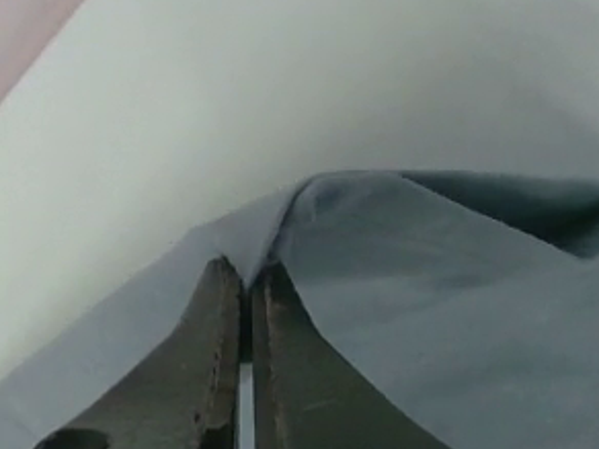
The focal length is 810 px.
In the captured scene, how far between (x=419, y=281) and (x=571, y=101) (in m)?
0.066

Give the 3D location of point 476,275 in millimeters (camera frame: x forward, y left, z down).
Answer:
(238, -52, 15)

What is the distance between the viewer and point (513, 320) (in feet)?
0.775

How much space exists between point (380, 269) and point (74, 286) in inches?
5.76

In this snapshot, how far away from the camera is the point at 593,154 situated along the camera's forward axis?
231 mm

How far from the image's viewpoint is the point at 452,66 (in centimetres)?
24.9

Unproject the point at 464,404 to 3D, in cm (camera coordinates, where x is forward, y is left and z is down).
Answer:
(23.6, -4.8, 5.3)

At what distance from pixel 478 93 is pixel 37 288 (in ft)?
0.663

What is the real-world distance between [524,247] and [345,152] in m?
0.066

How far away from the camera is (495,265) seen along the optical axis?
0.779 ft

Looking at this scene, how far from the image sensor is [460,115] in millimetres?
248

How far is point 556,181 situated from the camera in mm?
236

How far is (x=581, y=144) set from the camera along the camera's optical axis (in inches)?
9.14

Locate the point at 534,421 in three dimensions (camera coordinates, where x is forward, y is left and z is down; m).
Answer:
(0.232, -0.067, 0.057)

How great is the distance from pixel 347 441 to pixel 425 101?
0.191 metres

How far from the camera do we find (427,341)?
0.239 m

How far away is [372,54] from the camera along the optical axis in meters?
0.262
